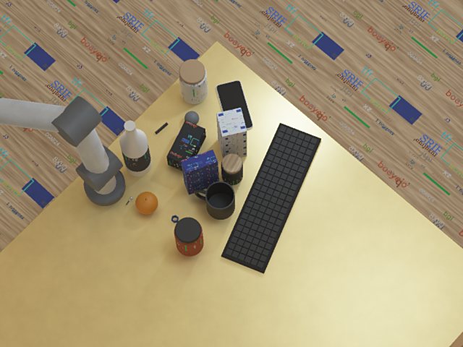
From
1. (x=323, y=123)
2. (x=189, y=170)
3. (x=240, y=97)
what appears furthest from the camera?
(x=323, y=123)

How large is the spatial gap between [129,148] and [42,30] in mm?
1285

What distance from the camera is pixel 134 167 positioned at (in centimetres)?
381.1

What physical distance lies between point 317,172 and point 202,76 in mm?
431

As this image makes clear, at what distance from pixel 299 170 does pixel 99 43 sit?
1242 mm

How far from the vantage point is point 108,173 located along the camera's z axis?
3.691 meters

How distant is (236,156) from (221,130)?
108 millimetres

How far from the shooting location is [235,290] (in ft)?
12.360

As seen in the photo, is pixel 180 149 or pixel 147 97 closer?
pixel 180 149

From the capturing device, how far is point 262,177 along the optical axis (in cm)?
386.0

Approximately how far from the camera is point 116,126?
4.705m

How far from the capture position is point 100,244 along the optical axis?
3817 mm

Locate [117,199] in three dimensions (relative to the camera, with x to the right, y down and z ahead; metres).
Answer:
(-0.323, 0.075, 3.842)

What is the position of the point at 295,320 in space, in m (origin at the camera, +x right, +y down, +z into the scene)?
(0.176, 0.405, 3.737)

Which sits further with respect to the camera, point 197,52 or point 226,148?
point 197,52

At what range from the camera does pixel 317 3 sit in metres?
4.852

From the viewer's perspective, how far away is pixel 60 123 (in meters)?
3.419

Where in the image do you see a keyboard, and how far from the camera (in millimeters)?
(271, 198), 3838 millimeters
